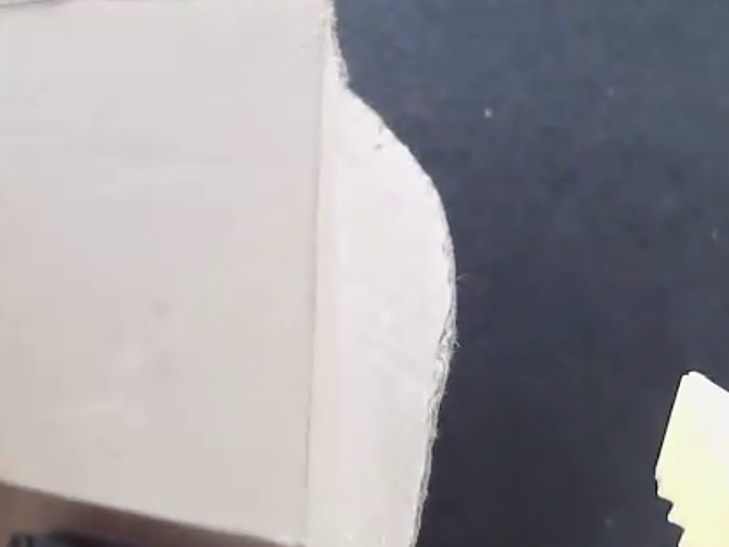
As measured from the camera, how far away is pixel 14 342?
8.70 inches

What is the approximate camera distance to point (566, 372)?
31.0 cm

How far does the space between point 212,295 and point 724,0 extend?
234 mm

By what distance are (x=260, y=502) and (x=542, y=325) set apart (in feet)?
0.43

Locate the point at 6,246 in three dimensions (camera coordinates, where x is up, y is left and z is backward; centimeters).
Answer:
(0.6, 8.5, -21.7)

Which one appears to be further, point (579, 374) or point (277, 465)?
point (579, 374)

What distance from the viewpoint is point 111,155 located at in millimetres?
209

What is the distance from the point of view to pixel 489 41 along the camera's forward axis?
13.30 inches

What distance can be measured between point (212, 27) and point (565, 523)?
19.4 centimetres

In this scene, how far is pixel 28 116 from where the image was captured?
8.27 inches

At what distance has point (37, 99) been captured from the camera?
209mm

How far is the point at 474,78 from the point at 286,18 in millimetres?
150

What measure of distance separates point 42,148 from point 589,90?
0.20 m

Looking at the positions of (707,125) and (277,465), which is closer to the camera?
(277,465)

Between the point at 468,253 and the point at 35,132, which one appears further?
the point at 468,253

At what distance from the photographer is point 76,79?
0.21 m

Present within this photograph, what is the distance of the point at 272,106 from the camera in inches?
7.94

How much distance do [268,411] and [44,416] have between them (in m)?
0.06

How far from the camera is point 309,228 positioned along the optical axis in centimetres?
20.5

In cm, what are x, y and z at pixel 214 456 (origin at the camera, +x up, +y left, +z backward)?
(-4.3, 3.4, -21.9)

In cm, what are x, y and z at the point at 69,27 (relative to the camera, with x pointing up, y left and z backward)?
(5.6, 6.6, -20.5)
